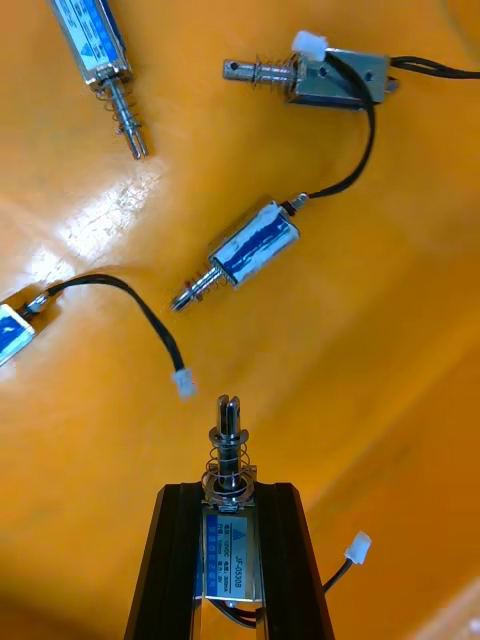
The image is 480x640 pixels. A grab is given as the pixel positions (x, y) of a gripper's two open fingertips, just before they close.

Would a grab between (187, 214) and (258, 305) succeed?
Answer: Yes

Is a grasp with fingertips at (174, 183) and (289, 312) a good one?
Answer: Yes

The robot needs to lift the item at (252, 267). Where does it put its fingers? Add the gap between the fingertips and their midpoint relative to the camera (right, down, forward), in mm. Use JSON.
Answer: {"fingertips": [[199, 210], [268, 291]], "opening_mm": 39, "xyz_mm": [2, -21, 144]}

